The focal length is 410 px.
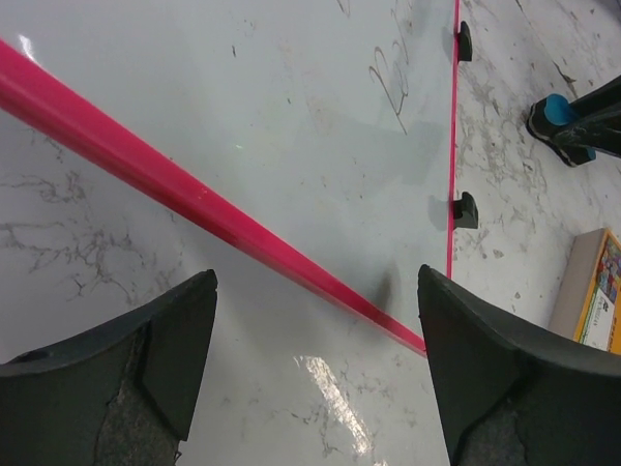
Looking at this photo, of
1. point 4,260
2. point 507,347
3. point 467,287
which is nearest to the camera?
point 507,347

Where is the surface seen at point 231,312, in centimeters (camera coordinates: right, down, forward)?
(-3.9, 4.0, 20.4)

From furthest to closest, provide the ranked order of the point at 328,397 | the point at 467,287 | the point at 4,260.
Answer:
the point at 467,287 → the point at 328,397 → the point at 4,260

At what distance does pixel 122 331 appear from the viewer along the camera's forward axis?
89 millimetres

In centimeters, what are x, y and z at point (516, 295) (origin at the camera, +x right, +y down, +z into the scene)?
(15.4, 4.7, 29.8)

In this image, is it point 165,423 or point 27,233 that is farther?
point 27,233

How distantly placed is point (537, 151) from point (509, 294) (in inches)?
6.01

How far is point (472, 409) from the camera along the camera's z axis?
0.308 feet

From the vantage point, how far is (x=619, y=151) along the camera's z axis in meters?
0.342

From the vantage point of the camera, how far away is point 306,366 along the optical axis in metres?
0.213

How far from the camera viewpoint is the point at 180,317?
0.384 ft

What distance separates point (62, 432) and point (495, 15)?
480mm

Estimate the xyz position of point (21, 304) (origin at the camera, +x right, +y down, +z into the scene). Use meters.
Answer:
(-0.118, 0.029, 0.167)

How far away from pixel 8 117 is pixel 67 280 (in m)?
0.080

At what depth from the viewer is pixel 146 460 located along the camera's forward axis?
0.099 m

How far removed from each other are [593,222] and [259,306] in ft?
1.112

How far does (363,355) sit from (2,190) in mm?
192

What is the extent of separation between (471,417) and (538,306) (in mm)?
251

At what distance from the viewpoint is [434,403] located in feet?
0.788

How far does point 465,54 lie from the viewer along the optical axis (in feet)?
1.027

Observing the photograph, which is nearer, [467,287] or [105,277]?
[105,277]

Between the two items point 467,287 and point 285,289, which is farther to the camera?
point 467,287

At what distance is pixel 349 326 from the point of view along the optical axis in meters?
0.230
